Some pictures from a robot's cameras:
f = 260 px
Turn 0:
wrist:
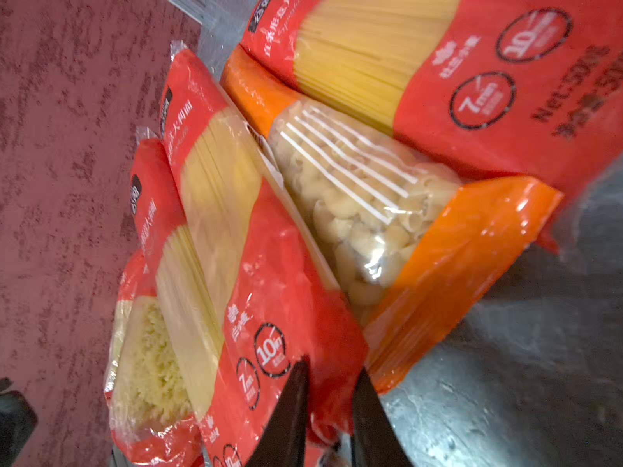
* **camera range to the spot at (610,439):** 76 millimeters
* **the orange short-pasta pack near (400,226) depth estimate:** 93 millimeters
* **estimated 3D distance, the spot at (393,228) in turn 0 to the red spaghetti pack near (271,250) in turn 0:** 50 millimeters
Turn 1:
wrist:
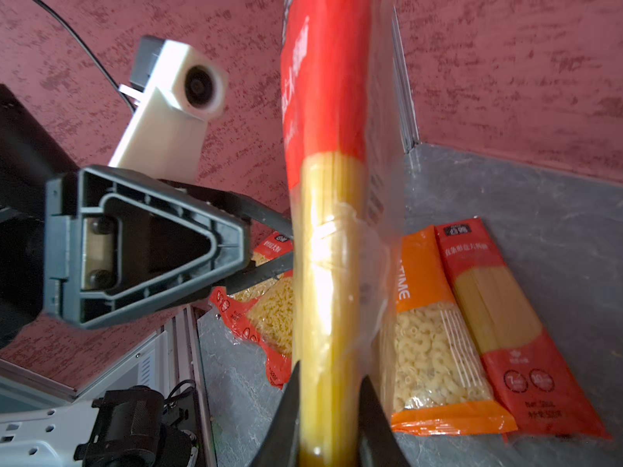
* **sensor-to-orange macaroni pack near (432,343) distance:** 315 millimeters
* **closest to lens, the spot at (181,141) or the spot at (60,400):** The spot at (181,141)
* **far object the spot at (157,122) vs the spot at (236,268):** The spot at (157,122)
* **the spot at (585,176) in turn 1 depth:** 419 millimeters
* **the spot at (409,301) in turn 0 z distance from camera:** 93 millimeters
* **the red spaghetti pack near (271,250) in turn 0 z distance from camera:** 110 millimeters
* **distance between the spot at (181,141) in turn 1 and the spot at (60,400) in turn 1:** 710 millimeters
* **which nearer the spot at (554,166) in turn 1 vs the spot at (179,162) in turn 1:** The spot at (179,162) in turn 1
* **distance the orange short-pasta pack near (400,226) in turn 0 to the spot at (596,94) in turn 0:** 64 millimeters
